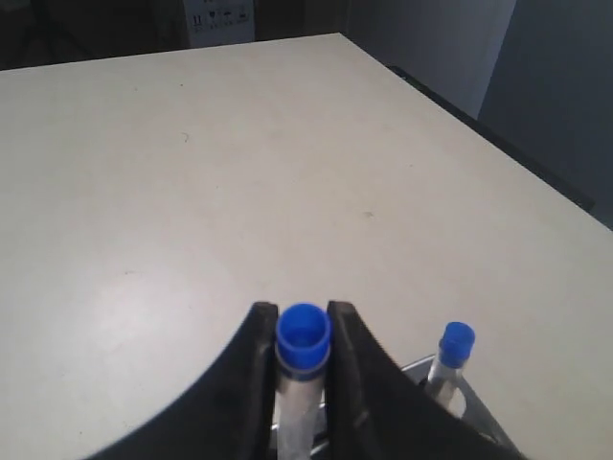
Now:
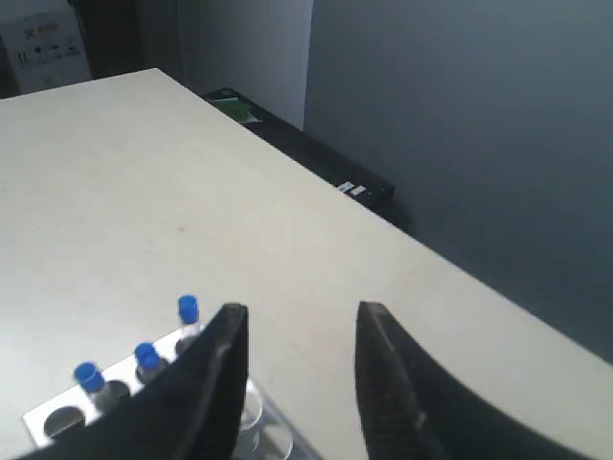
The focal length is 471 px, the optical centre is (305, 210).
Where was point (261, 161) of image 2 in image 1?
[462, 148]
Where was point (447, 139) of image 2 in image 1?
out of view
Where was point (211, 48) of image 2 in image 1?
[381, 23]
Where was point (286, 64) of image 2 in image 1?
[473, 44]
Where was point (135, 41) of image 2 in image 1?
[300, 14]
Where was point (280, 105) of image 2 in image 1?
[453, 91]
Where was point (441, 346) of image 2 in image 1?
out of view
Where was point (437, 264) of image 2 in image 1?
out of view
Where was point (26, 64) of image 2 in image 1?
[199, 27]
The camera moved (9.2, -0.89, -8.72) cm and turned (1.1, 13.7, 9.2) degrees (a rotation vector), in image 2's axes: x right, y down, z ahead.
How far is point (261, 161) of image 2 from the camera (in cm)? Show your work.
Same point in image 1: (462, 148)
Lens distortion: small
With the camera's turn undone = (462, 148) rotated by (-1.1, -13.7, -9.2) degrees = (334, 145)
Shift in x = 334 - 261 = 73 px
Pixels from centre = 334 - 305 = 29 px
Depth = (focal length * move right - pixels from centre * move ahead) / shift = (471 * 9.2 - 29 * (-8.72)) / 73 = (4333.2 - (-252.88)) / 73 = 4586.08 / 73 = 62.8 cm
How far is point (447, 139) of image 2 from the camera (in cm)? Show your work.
Same point in image 1: out of view, so can't triangulate
Depth ≈ 80.6 cm
